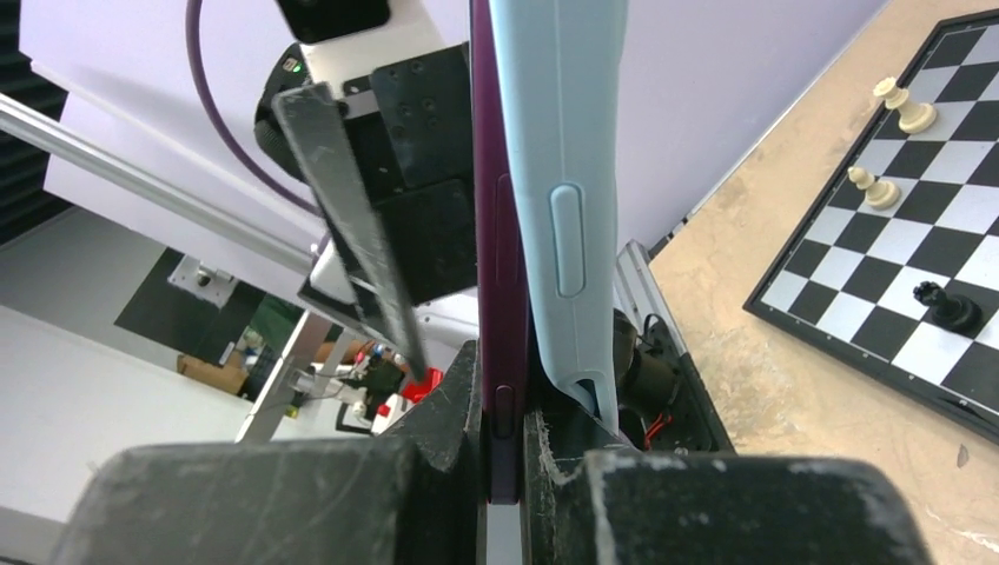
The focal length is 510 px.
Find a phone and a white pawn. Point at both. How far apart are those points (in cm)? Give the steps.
Phone: pixel (504, 308), depth ~ 8.2 cm
White pawn: pixel (882, 193), depth ~ 42.0 cm
Difference in the image plane ~ 32.2 cm
Depth difference = 42.0 - 8.2 = 33.8 cm
Distance = sqrt(difference in the image plane**2 + depth difference**2) = sqrt(32.2**2 + 33.8**2) = 46.7 cm
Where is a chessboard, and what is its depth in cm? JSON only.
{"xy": [861, 253], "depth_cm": 42.4}
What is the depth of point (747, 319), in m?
0.529
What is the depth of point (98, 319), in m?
2.723
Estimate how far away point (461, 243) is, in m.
0.218
